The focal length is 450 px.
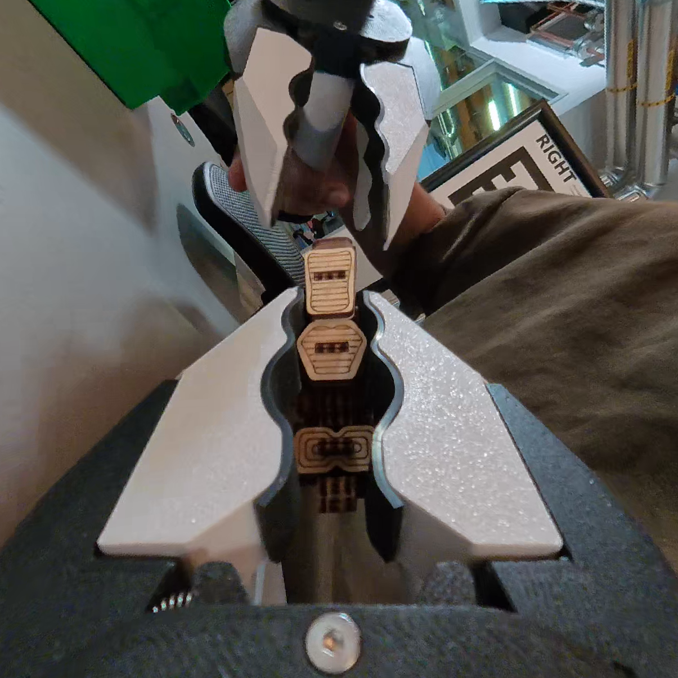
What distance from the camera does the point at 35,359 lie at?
14.1 centimetres

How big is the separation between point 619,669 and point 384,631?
1.06 inches

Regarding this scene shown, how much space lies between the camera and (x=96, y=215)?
217 mm

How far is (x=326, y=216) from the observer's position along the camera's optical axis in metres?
3.354

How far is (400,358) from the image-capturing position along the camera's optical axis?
0.333 feet

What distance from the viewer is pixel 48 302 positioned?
0.158 m

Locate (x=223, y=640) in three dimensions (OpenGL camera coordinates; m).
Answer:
(-0.013, -0.033, -0.051)

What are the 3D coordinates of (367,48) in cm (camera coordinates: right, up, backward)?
(1.3, 13.3, -20.6)

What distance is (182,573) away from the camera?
62mm

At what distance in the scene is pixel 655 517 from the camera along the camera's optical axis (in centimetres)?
19.9

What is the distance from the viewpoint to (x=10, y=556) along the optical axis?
63 millimetres

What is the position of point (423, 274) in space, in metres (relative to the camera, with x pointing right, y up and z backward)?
(0.079, 0.060, -0.421)

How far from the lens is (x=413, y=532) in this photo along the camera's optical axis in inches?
2.76
